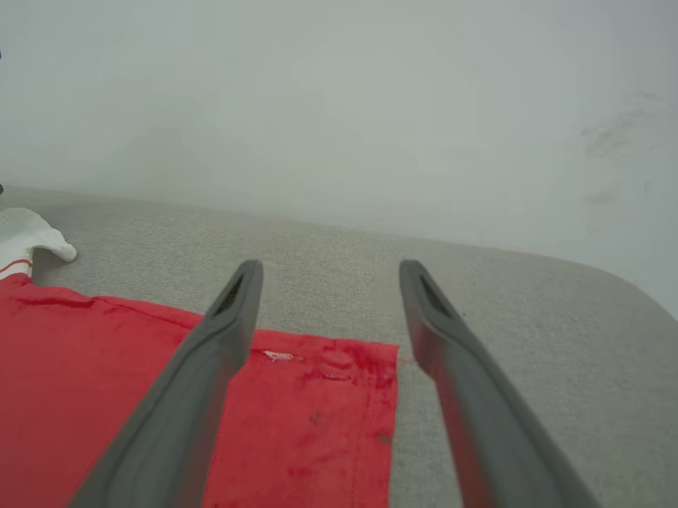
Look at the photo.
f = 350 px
**Question:** As seen in the photo, which lies farther from the camera: pixel x=359, y=185 or pixel x=587, y=369?
**Answer:** pixel x=359, y=185

**Question:** Please report the distance between the lens and pixel x=280, y=259. Give it in m.
**Answer:** around 0.331 m

**Question:** I need to know which is nearer the camera, pixel x=361, y=482 or pixel x=549, y=330.
**Answer:** pixel x=361, y=482

**Question:** If I drew a straight line from pixel x=155, y=147 to pixel x=359, y=185, how long would it be? Give it in m.
**Answer:** around 0.364 m

**Question:** Give me the depth of pixel x=155, y=147. Give it in m.
**Answer:** around 0.589 m

**Question:** Between pixel x=361, y=482 and pixel x=549, y=330, what's the distance? Give it in m.
**Answer:** around 0.202 m

**Question:** Looking at this photo, what's the depth of pixel x=1, y=439? Give it in m.
**Answer:** around 0.164 m

**Question:** How long would a straight line from pixel x=587, y=369 to pixel x=280, y=259 be? Give it in m.
**Answer:** around 0.261 m

